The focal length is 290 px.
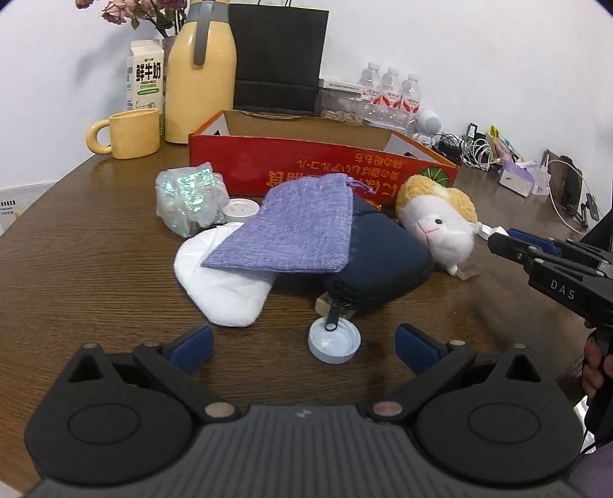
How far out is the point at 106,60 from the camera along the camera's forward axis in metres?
0.510

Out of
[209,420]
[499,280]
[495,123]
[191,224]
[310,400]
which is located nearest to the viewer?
[209,420]

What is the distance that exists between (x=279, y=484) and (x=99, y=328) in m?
0.166

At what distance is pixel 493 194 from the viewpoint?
53.7 centimetres

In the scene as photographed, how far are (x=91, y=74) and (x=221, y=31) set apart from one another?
0.487 meters

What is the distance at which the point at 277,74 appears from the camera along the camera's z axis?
0.559 metres

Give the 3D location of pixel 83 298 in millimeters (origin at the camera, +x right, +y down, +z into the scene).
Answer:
(-160, 30, 160)

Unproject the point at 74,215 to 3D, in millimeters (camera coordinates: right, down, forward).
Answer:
(-263, -46, 245)

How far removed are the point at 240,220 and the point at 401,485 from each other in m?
0.250

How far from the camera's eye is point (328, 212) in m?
0.210

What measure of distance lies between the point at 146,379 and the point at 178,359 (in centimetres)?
2.1

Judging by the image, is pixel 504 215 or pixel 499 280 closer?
pixel 499 280

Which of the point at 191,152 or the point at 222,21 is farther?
the point at 222,21

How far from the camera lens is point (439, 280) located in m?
0.233

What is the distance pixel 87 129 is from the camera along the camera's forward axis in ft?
2.004

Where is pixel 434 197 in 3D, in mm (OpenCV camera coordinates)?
(129, -59, 260)

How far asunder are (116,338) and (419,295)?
0.219 metres

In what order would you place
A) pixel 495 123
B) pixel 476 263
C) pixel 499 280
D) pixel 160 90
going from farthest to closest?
1. pixel 495 123
2. pixel 160 90
3. pixel 476 263
4. pixel 499 280

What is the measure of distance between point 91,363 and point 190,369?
45 mm

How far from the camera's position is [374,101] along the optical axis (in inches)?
26.74

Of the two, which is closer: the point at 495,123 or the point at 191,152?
the point at 191,152

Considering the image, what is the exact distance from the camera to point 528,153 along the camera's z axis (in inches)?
34.09

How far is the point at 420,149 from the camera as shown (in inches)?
16.11
